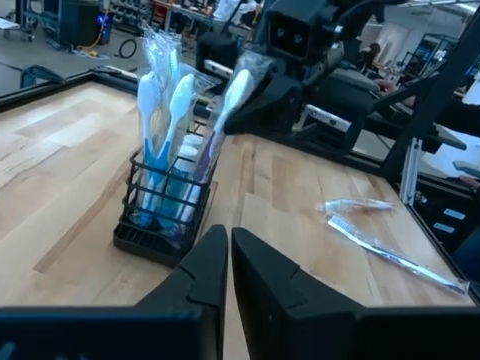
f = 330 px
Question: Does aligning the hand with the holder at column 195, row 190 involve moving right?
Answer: no

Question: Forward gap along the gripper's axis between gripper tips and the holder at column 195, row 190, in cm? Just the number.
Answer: 17.7

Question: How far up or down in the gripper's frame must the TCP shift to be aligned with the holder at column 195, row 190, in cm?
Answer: 5.1 down

